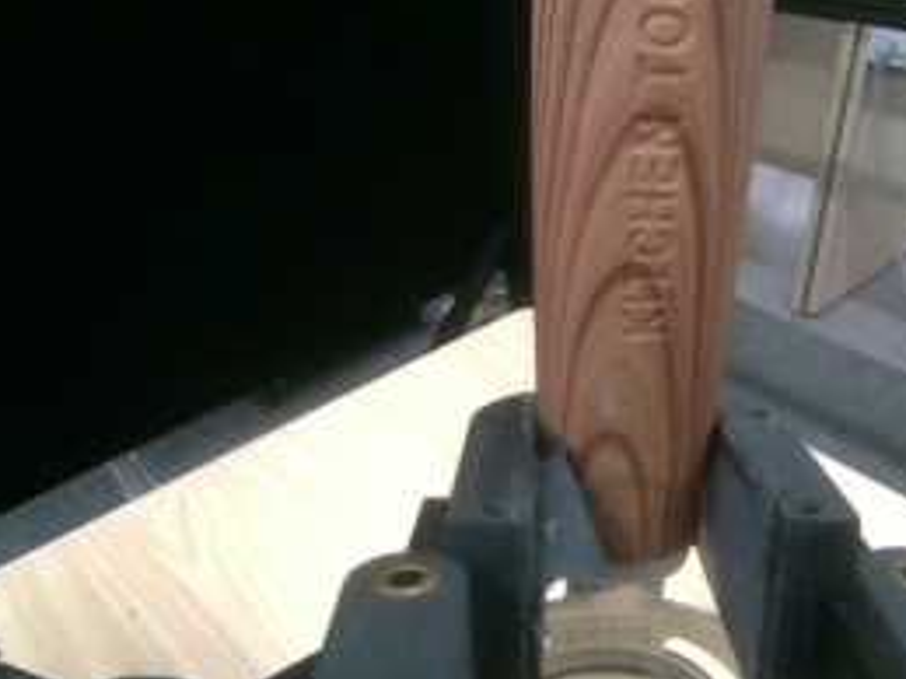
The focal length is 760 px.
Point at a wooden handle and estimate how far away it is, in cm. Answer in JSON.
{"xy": [648, 50], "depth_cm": 7.3}
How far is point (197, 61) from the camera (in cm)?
95.8
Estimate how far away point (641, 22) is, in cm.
7.4
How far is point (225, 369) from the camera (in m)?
1.218
